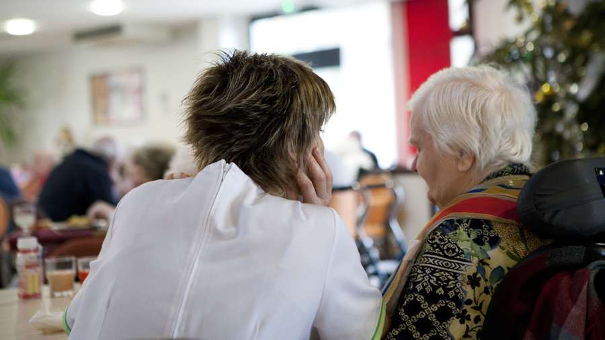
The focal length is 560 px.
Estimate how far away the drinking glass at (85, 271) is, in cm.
161.5
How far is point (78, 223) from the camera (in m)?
3.502
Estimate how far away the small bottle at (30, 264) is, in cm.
159.6
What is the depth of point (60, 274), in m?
1.603
